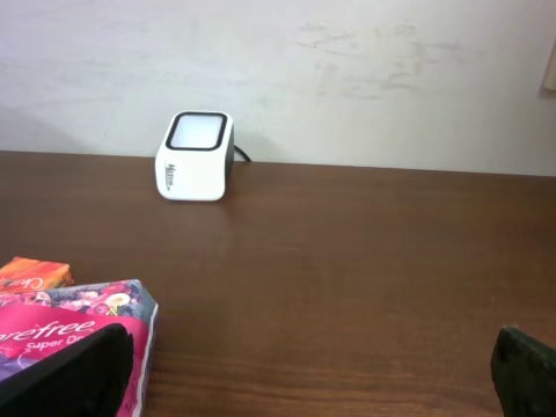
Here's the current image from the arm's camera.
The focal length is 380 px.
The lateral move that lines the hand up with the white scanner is 0.152 m left.
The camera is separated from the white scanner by 0.481 m.
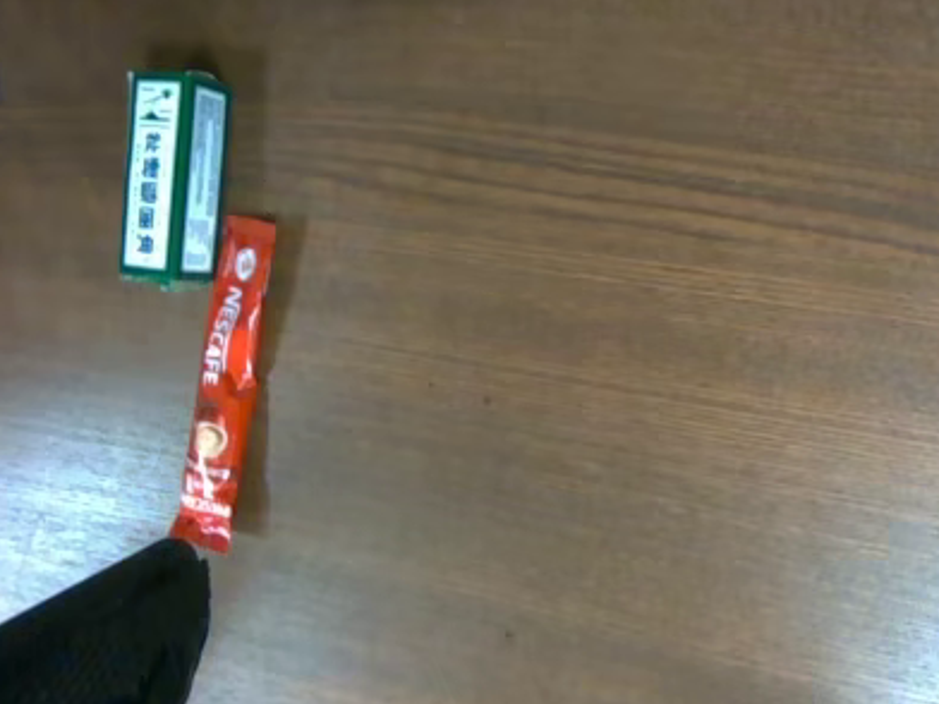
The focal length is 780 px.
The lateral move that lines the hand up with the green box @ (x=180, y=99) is 0.176 m left.
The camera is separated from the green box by 0.341 m.
